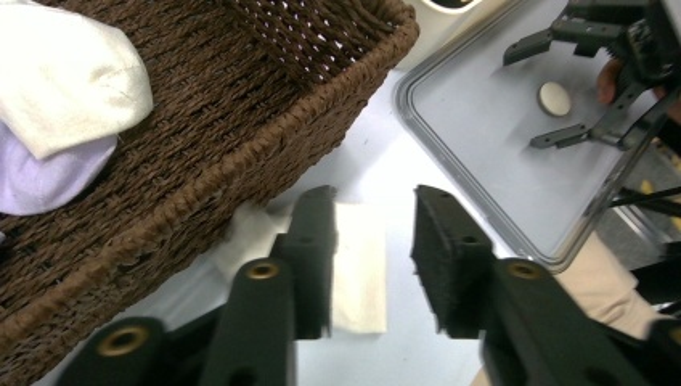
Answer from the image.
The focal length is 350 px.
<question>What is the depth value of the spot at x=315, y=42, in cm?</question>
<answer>20.1 cm or so.</answer>
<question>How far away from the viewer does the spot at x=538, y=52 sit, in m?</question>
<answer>It's roughly 0.308 m from the lens.</answer>
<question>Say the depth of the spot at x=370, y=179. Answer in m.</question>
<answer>0.257 m from the camera.</answer>
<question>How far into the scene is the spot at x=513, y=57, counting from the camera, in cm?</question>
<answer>I'd estimate 31.1 cm.</answer>
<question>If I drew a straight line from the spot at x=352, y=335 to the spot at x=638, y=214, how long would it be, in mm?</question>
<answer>roughly 1600 mm</answer>
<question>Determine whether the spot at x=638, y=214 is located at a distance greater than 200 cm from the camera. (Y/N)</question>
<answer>N.</answer>
